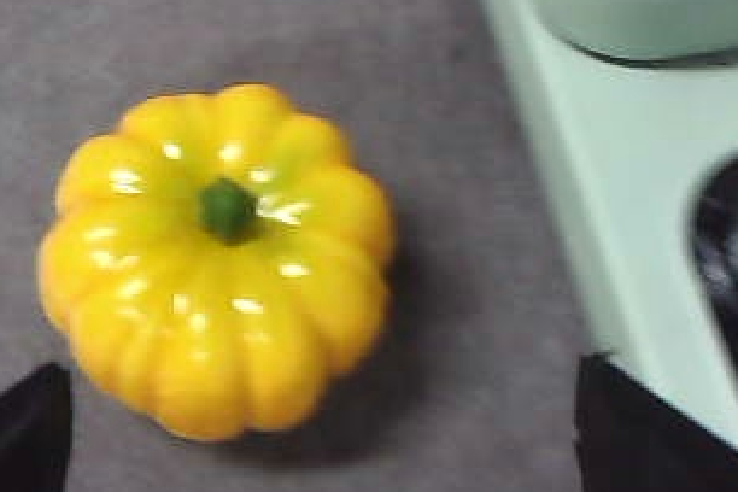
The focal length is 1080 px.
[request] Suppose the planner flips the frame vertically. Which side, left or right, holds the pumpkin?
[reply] left
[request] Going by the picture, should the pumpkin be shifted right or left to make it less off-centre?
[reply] right
